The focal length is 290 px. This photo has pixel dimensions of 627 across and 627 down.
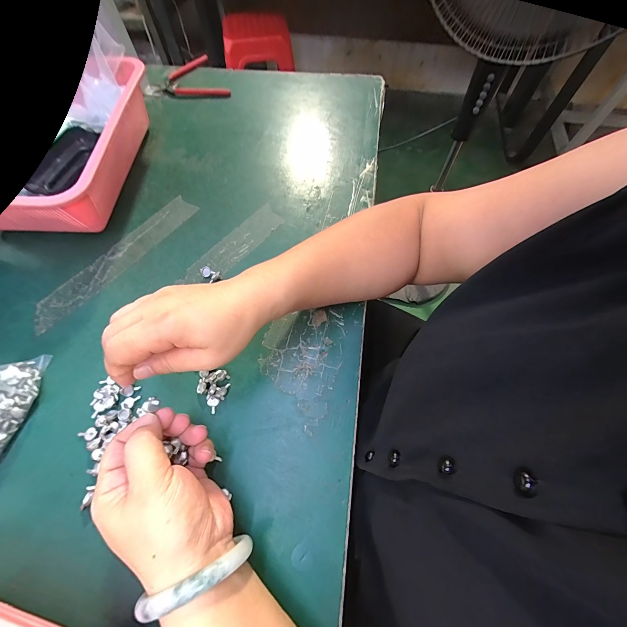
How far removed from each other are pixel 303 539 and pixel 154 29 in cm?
179.6

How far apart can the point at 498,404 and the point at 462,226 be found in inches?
5.95

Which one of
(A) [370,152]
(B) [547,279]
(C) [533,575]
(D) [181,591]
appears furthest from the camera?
(A) [370,152]

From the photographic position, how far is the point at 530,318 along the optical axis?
0.604ft

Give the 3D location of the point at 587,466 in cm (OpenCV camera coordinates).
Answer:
(12.5, 6.9, 13.0)

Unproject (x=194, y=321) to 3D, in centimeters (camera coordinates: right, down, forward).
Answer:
(-8.1, 0.6, 19.5)

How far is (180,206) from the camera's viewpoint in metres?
0.392

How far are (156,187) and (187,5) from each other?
57.72 inches

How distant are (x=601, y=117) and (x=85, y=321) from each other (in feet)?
7.526

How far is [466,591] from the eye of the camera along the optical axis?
15.5 cm

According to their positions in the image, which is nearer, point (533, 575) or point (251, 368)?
point (533, 575)

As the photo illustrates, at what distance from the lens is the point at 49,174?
354 millimetres

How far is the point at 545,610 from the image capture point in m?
0.125

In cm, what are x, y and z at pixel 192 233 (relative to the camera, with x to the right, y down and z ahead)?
(-15.8, -10.5, 37.2)

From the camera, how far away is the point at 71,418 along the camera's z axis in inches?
10.71

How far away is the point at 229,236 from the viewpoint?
0.367m

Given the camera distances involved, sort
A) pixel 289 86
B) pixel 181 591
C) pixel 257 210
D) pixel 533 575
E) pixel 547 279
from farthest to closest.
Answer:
pixel 289 86
pixel 257 210
pixel 547 279
pixel 181 591
pixel 533 575

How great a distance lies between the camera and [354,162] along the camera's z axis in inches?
16.63

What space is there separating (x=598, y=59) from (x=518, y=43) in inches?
69.05

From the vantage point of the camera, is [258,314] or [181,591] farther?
[258,314]

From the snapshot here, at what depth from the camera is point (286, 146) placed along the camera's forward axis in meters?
0.448

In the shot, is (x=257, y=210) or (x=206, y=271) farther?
(x=257, y=210)

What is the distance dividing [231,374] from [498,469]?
227 millimetres
